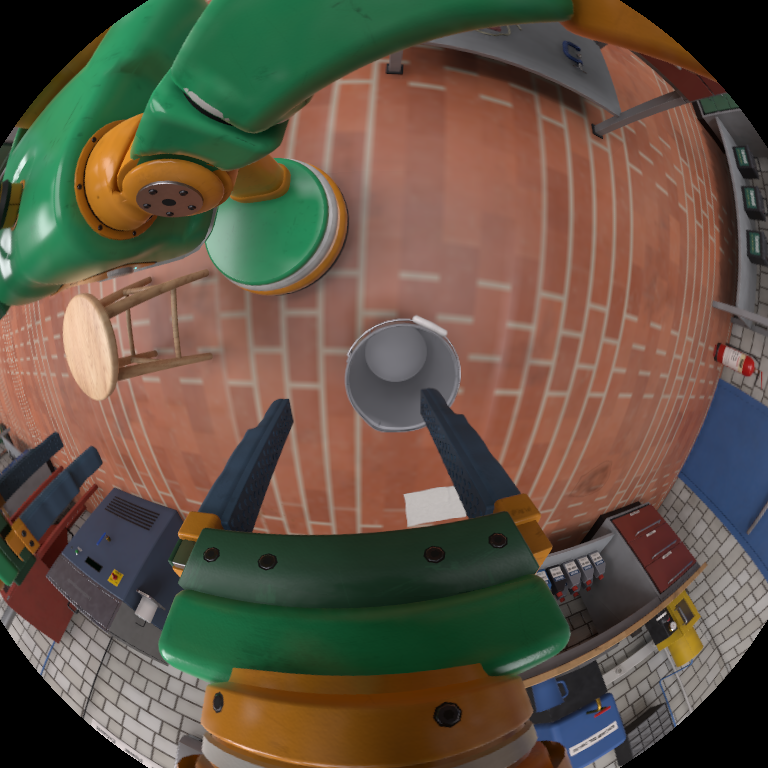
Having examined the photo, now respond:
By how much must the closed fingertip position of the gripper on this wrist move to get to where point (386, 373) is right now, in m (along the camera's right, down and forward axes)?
(0.026, -0.049, 0.743)

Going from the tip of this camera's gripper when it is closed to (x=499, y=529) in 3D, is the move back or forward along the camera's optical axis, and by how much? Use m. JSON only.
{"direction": "back", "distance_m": 0.113}

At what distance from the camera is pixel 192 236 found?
18.6cm

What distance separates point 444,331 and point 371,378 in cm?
32.4

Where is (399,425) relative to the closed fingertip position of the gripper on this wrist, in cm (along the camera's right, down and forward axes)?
(5.9, 9.6, 54.4)

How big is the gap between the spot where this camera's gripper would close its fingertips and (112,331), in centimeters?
67.0

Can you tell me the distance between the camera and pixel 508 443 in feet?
3.432

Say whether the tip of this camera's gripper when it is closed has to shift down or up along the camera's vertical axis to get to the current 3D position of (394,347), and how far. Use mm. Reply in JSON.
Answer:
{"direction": "up", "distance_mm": 132}

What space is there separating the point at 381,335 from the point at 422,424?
325 millimetres

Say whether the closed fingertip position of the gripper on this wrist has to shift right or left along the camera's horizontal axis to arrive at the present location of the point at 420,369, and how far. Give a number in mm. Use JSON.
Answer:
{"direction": "right", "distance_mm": 140}

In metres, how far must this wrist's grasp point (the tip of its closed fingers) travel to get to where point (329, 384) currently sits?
0.776

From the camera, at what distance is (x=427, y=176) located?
0.667 meters

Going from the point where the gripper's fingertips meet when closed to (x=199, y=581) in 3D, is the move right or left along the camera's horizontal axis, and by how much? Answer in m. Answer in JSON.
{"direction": "left", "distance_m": 0.023}

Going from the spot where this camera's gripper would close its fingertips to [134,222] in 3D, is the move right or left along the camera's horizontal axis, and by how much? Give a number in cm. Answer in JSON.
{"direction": "left", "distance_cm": 13.9}

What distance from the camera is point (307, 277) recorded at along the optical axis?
684 millimetres

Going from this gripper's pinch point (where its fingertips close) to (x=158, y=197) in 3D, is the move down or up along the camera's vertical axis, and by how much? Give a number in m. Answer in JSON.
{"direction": "up", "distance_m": 0.113}

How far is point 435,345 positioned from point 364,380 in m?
0.231

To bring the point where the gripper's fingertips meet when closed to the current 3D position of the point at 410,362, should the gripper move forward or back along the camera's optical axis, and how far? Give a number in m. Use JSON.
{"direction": "forward", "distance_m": 0.730}

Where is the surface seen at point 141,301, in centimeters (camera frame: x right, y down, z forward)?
(-65.6, -22.3, 50.2)

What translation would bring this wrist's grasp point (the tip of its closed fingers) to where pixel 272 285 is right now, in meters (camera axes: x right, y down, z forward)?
(-0.276, -0.273, 0.474)
